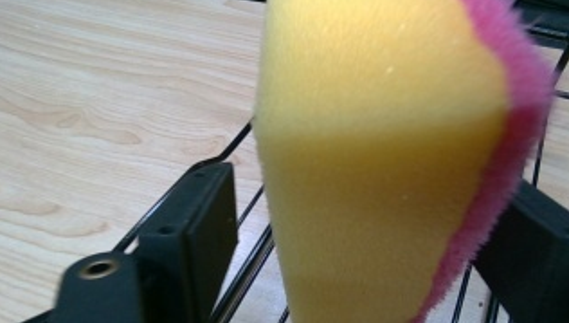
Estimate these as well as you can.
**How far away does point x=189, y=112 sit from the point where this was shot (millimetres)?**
I'd estimate 261 millimetres.

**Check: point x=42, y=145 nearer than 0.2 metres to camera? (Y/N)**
N

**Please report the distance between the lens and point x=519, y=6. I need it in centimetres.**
About 146.7 centimetres.

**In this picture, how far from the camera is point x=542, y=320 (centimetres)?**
Roughly 6.9 centimetres from the viewpoint.

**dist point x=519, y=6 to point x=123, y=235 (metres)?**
Roughly 1.732 metres.

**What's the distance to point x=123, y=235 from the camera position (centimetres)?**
Maybe 20.3 centimetres.

